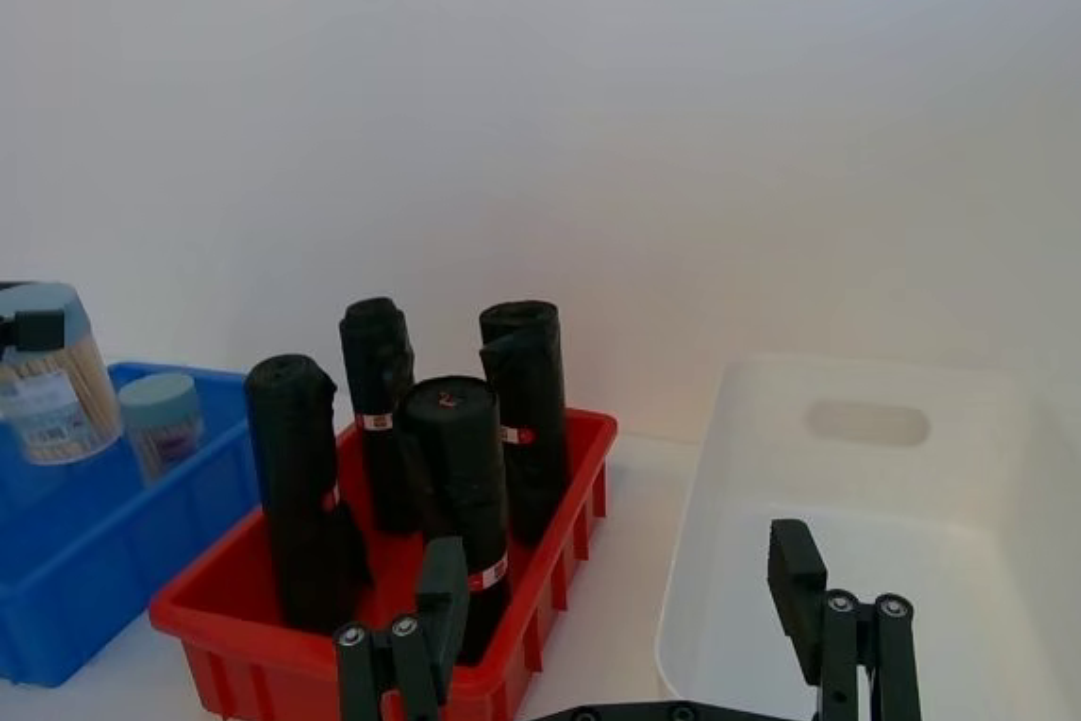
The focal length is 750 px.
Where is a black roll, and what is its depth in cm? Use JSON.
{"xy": [321, 565], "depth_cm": 39.6}
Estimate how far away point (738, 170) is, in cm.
52.3
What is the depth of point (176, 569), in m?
0.461
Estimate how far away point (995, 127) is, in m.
0.468
